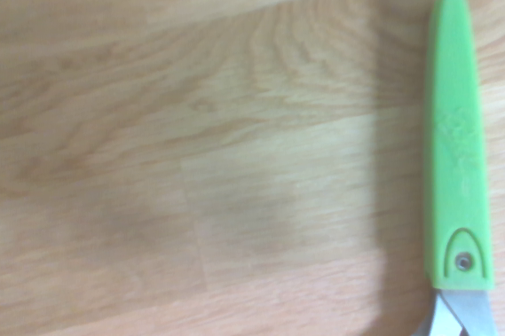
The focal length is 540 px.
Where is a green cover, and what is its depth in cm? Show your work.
Pixel: (457, 159)
Edge pixels: (425, 137), (483, 134)
Span in the image = √((483 − 425)² + (137 − 134)²) = 58 px
True span ≈ 1.9 cm
Distance from the camera = focal length × true span / span in the image = 540 × 1.9 / 58 = 17.7 cm
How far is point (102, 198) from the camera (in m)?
0.20
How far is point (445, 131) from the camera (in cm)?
18.3
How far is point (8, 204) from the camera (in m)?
0.20
